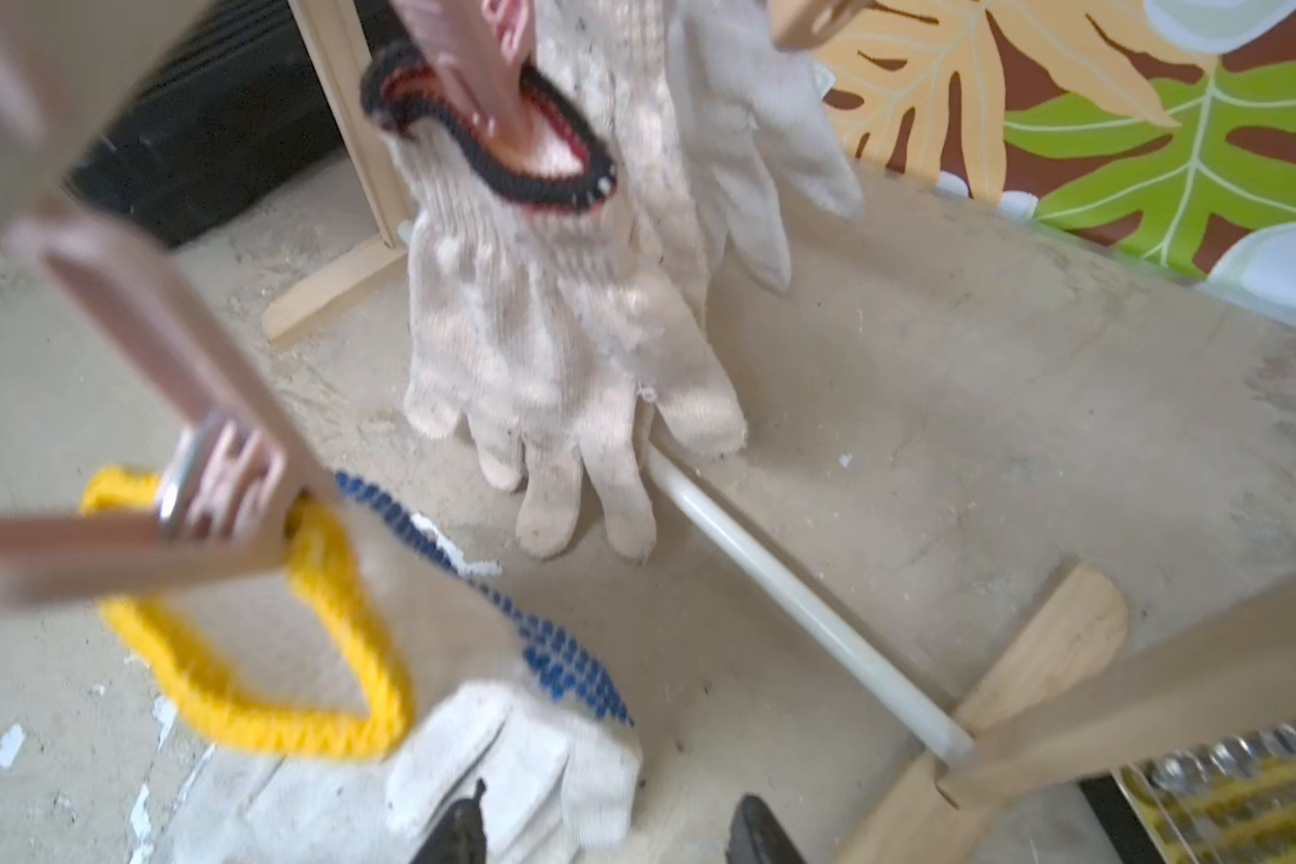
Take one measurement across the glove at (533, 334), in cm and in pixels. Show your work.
Real span ≈ 20.6 cm
Endpoints: (384, 53), (648, 550)
Apparent span = sqrt((648 - 384)^2 + (550 - 53)^2) = 563 px
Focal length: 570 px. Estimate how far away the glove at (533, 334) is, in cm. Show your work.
Distance = focal length * real span / apparent span = 570 * 20.6 / 563 = 20.9 cm
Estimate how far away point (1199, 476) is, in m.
0.290
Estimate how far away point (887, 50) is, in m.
0.398
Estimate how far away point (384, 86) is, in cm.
12.3
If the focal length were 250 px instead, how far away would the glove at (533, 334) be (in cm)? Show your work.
Distance = focal length * real span / apparent span = 250 * 20.6 / 563 = 9.1 cm
